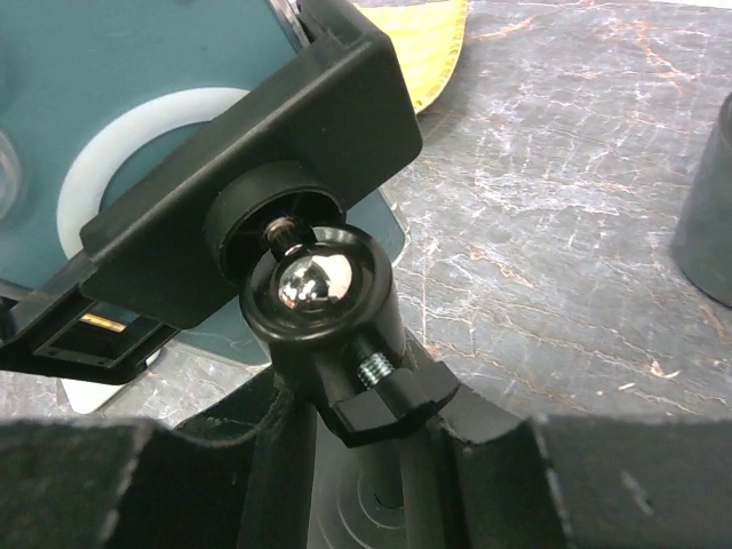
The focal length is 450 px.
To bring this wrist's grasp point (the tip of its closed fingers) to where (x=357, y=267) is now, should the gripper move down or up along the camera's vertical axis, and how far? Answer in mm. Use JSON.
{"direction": "up", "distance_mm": 22}

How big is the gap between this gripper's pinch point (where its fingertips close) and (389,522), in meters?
0.10

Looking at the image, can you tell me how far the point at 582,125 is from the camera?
0.33 m

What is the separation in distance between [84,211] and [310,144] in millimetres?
48

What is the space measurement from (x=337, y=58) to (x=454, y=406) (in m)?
0.07

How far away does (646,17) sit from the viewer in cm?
38.9

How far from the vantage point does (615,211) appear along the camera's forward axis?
0.918ft

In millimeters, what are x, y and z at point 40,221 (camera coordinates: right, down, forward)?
(-66, -11, 90)

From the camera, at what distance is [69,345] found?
100mm

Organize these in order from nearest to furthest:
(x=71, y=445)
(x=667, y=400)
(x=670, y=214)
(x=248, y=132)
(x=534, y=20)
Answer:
(x=71, y=445), (x=248, y=132), (x=667, y=400), (x=670, y=214), (x=534, y=20)

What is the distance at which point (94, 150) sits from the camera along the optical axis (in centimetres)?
8.3

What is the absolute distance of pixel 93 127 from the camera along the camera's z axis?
3.18 inches

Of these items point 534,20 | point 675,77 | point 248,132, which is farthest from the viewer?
point 534,20

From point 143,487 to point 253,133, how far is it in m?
0.06

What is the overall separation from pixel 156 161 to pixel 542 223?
0.26m

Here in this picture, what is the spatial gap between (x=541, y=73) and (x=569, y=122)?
7.2 centimetres

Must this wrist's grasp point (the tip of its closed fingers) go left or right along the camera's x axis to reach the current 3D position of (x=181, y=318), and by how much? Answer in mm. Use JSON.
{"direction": "left", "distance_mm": 38}

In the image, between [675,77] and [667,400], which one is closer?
[667,400]

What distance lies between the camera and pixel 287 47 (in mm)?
85

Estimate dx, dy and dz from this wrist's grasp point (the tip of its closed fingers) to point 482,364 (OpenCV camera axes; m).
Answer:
(0.067, 0.028, 0.096)

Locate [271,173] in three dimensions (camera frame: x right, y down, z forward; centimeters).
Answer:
(-1.6, -1.8, 7.9)

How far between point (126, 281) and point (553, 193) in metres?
0.28

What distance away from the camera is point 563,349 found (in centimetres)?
23.8

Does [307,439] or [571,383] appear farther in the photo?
[571,383]

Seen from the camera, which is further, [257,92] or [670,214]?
[670,214]

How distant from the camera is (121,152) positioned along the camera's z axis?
8.5cm

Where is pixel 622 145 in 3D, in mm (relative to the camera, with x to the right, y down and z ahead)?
(181, -91, 310)
